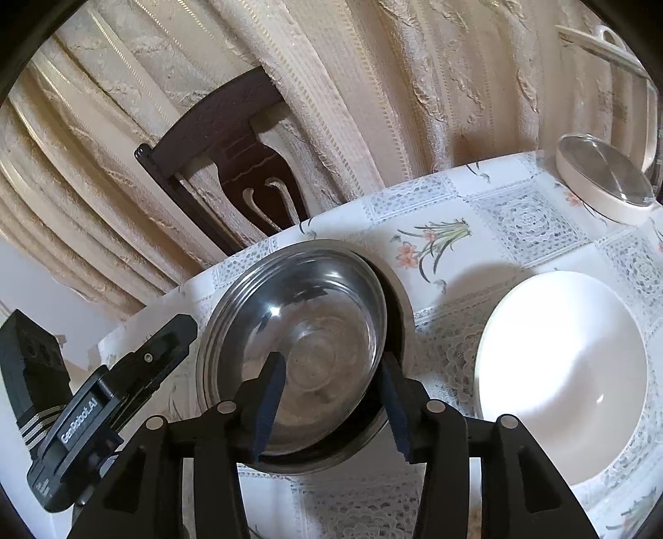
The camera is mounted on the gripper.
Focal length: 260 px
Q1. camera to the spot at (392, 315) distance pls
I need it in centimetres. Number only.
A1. 14.0

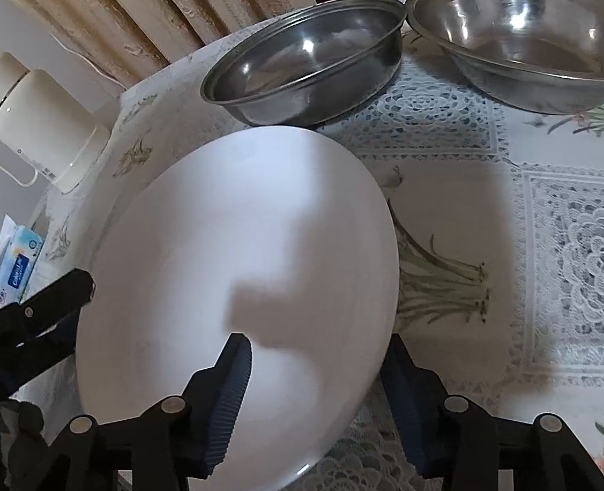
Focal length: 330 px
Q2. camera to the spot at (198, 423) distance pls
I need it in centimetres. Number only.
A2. 7.1

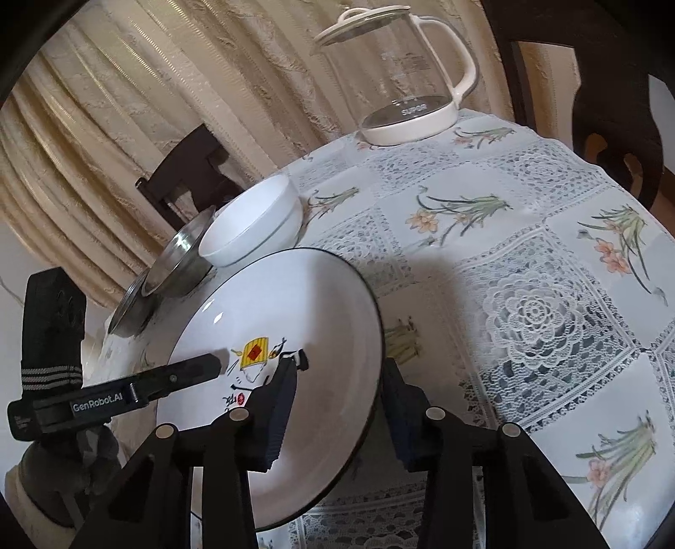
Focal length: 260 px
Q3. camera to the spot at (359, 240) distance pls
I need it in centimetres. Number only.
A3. 20.2

